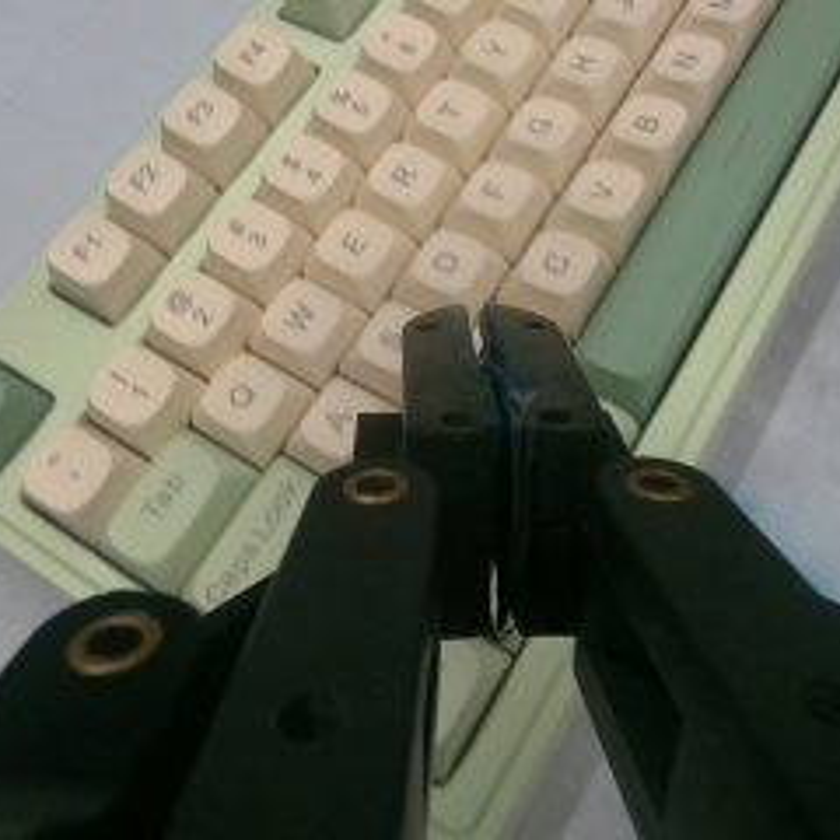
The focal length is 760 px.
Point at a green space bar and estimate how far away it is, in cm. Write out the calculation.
Pixel: (715, 194)
Opposite edges: (684, 170), (761, 213)
Size in pixels = sqrt((761 - 684)^2 + (213 - 170)^2) = 88 px
Actual size ≈ 1.7 cm
Distance = focal length * actual size / size in pixels = 760 * 1.7 / 88 = 14.7 cm
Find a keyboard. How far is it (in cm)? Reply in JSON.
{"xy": [393, 229], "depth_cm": 15.3}
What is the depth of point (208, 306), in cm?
14.7
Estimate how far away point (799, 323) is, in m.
0.16
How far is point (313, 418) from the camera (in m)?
0.14
